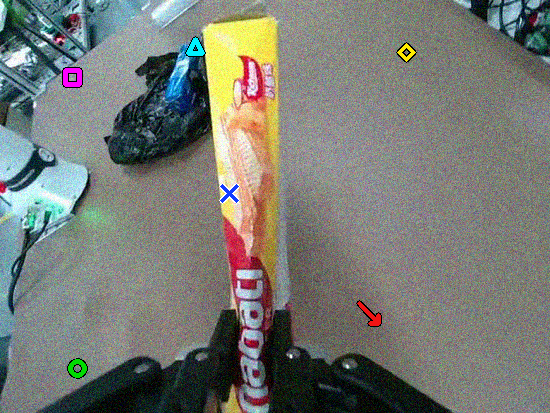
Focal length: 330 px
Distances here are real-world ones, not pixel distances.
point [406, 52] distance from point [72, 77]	114.4 cm
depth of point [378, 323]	46.7 cm
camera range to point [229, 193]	11.5 cm
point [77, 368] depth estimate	64.2 cm
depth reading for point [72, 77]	119.4 cm
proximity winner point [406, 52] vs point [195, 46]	Point [406, 52]
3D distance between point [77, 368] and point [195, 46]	76.0 cm
